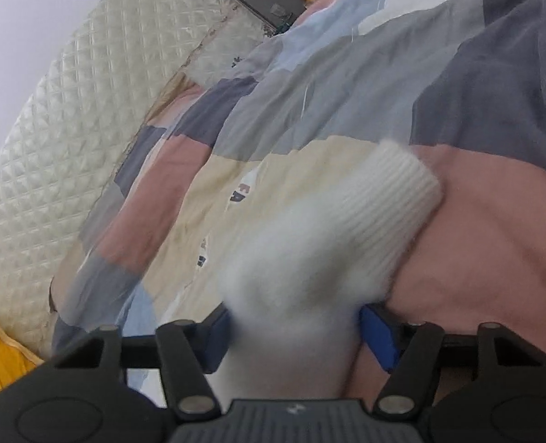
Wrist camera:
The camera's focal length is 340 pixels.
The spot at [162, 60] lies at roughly 34.3 inches from the camera.
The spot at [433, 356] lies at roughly 2.8 inches from the camera.
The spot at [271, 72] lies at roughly 22.1 inches from the camera.
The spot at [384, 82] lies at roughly 8.7 inches from the camera.
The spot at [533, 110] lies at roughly 3.9 inches from the camera.
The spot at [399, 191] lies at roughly 5.0 inches from the camera.
